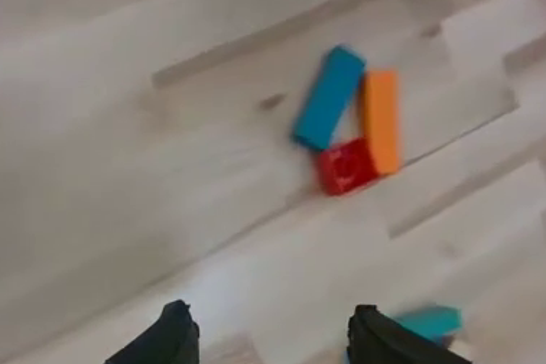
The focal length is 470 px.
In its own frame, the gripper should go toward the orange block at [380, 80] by 0.09 meters right and 0.05 meters up.
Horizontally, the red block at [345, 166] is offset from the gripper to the right.
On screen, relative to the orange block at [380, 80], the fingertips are lower.
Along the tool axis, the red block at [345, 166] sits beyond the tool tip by 0.22 meters.
